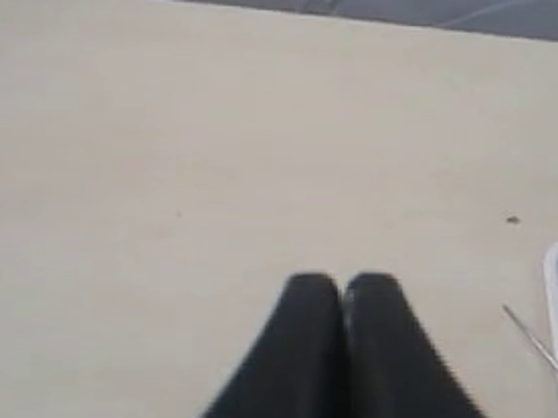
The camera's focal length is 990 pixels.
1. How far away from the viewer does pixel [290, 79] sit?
around 631 millimeters
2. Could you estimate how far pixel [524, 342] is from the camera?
around 486 millimeters
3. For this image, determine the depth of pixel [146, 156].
around 552 millimeters
